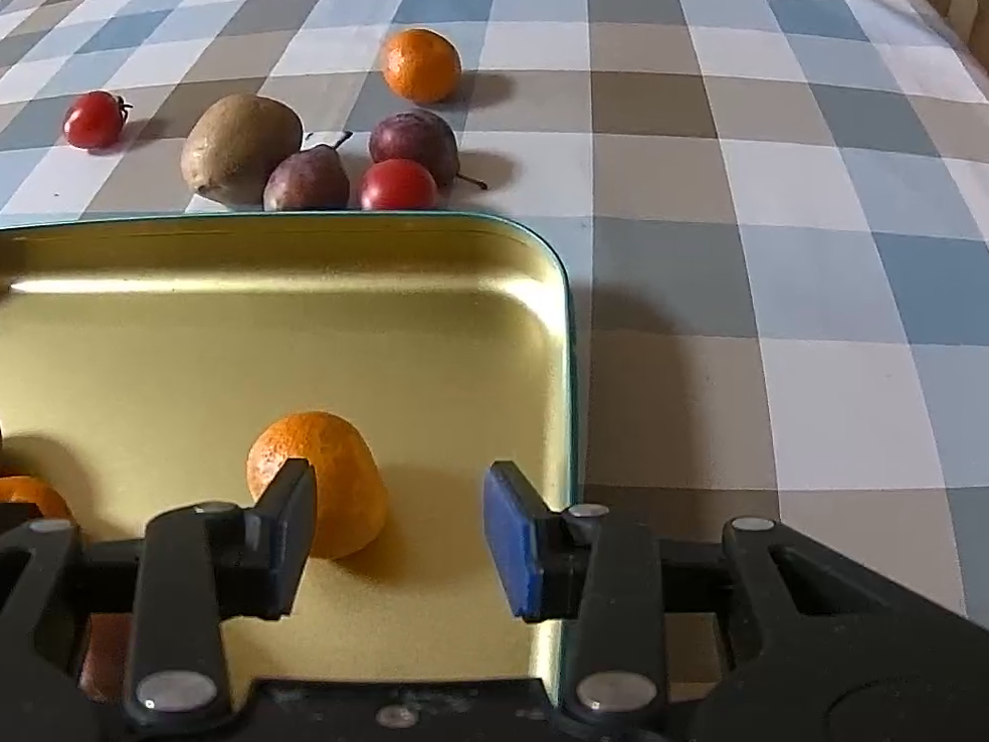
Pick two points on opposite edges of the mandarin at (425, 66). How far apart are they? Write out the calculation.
True size ≈ 4.5 cm
Endpoints: (379, 66), (461, 66)
Size in pixels = 461 - 379 = 82 px
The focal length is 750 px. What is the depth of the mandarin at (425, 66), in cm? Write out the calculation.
Depth = focal length · true size / size in pixels = 750 · 4.5 / 82 = 41.2 cm
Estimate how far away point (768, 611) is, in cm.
6.6
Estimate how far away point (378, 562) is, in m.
0.22
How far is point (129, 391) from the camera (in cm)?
28.1
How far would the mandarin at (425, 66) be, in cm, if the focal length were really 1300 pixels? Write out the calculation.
Depth = focal length · true size / size in pixels = 1300 · 4.5 / 82 = 71.3 cm
